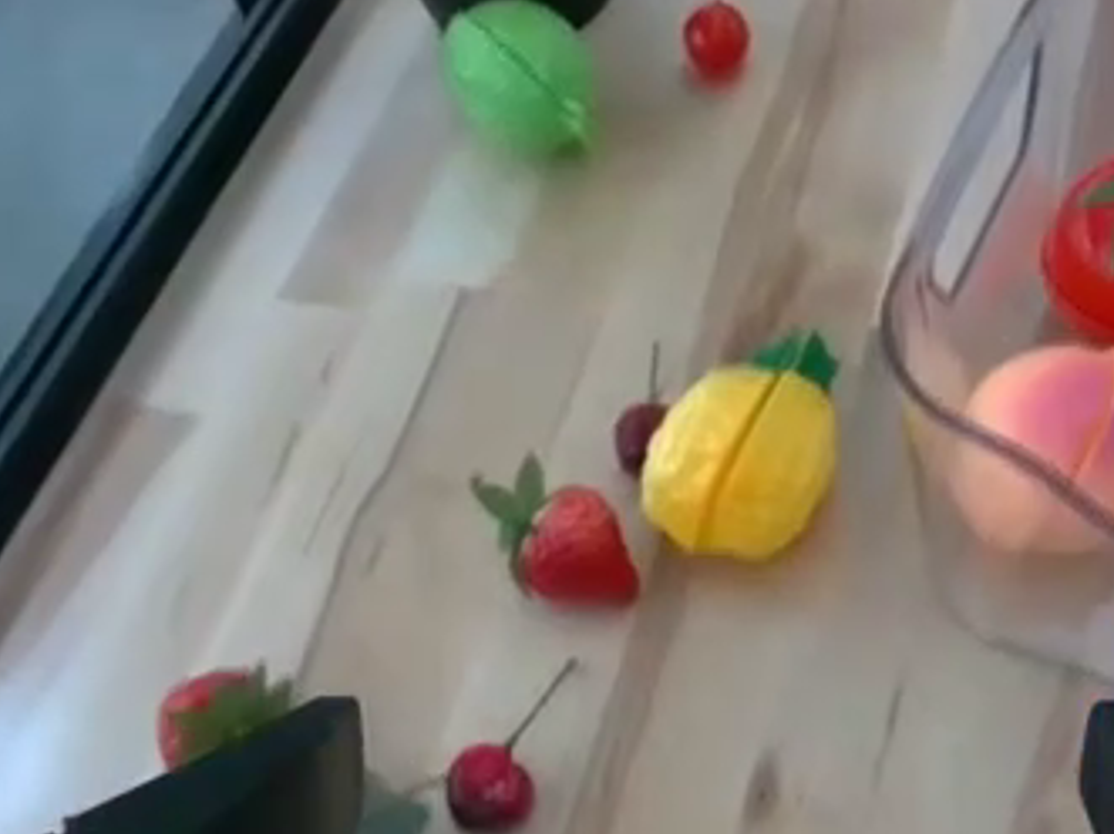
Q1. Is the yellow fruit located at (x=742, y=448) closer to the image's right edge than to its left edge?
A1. yes

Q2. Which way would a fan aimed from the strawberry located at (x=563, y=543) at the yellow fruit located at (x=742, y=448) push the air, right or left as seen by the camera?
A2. right

